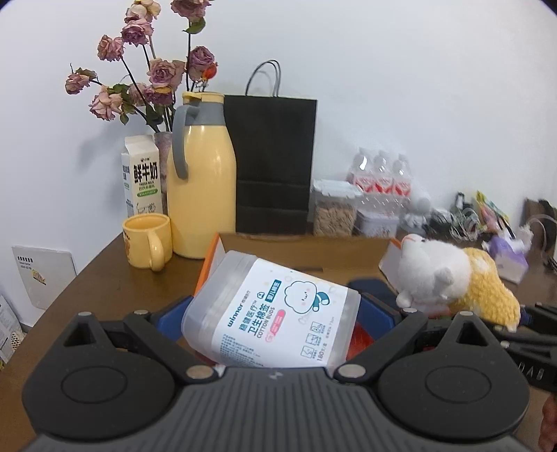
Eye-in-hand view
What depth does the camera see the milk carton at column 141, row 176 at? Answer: I'd say 495 millimetres.
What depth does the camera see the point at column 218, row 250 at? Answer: I'd say 397 millimetres.
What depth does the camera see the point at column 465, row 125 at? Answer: I'd say 656 millimetres.
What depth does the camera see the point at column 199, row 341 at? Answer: I'd say 113 millimetres.
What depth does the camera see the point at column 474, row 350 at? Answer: I'd say 56 millimetres.
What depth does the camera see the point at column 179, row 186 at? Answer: I'd say 436 millimetres.
